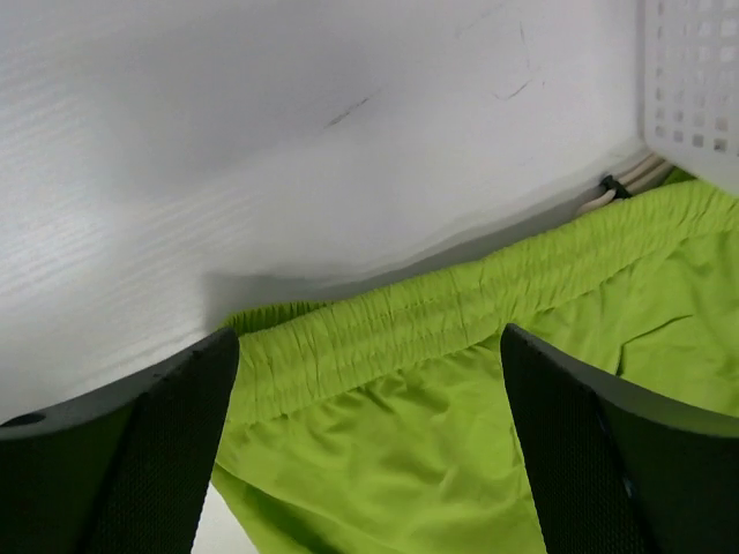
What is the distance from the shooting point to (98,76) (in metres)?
0.170

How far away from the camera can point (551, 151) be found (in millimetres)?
256

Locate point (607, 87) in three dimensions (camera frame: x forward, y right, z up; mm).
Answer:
(256, 134, 111)

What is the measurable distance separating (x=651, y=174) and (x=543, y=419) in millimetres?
239

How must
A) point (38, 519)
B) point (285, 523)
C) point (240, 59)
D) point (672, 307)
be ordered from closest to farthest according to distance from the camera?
point (38, 519) → point (240, 59) → point (285, 523) → point (672, 307)

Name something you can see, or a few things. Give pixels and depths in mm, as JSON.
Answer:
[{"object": "basket", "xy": [693, 69], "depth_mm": 225}, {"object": "green shorts", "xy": [462, 381], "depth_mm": 247}, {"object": "white drawstring", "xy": [629, 178], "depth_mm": 278}]

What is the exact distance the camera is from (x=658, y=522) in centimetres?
6.9

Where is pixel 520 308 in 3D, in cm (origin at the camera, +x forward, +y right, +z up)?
(26.3, 8.6, -1.6)

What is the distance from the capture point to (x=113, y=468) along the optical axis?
0.078 m

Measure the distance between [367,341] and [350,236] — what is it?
0.054 metres

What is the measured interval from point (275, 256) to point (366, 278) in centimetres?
5.0

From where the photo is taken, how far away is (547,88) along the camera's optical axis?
24.2 cm

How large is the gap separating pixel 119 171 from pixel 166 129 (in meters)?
0.026

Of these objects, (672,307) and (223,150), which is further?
(672,307)

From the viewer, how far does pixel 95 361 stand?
0.680 feet

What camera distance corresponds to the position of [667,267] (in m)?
0.308

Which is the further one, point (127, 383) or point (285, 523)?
point (285, 523)

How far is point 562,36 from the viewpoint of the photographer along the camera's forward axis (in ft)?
0.771
